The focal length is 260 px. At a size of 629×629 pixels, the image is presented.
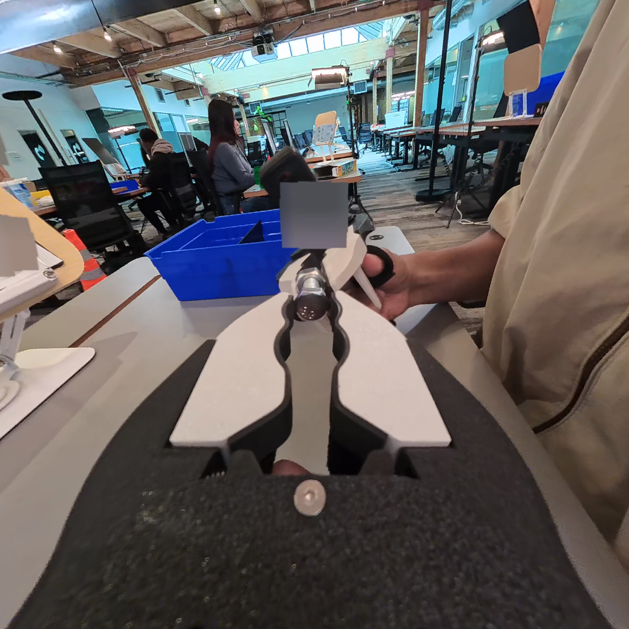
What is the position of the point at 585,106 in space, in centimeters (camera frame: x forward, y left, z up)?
(21.9, -22.4, 17.2)

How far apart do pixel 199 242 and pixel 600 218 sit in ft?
2.027

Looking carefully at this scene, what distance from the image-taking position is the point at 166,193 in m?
3.364

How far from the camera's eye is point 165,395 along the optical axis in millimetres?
73

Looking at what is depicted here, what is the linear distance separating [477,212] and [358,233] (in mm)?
3269

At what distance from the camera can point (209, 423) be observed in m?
0.066

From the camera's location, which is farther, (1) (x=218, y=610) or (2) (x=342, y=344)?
(2) (x=342, y=344)

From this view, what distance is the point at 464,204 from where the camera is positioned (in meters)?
3.064

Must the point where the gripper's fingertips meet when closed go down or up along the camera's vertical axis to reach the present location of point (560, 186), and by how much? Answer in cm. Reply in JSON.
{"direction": "up", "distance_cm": 10.3}

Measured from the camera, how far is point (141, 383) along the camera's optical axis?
0.333 metres

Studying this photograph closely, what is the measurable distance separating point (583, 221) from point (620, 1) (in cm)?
16.3

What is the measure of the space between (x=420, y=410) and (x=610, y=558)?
7.89 inches

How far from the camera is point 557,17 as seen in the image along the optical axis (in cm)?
357.6

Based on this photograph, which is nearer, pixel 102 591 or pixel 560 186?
pixel 102 591

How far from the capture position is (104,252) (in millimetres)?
2757

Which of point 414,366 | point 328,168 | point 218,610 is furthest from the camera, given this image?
point 328,168

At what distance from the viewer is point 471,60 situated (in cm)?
482.8

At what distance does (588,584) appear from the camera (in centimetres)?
14.5

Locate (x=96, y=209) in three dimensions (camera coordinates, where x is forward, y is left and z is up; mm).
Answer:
(2365, 1951, 941)

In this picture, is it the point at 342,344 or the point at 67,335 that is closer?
the point at 342,344

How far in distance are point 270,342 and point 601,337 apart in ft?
0.836

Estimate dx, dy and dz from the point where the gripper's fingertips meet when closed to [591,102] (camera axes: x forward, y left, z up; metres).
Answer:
(0.072, -0.227, 0.163)

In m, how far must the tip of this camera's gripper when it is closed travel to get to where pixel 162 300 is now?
0.483

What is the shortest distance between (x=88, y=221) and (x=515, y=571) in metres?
3.181

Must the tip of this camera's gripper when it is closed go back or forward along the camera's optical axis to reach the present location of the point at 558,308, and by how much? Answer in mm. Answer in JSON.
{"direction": "forward", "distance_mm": 79}

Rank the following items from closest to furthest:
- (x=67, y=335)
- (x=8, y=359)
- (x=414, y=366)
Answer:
1. (x=414, y=366)
2. (x=8, y=359)
3. (x=67, y=335)

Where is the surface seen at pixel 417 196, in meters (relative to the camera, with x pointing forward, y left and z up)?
(3.499, -1.366, 1.570)
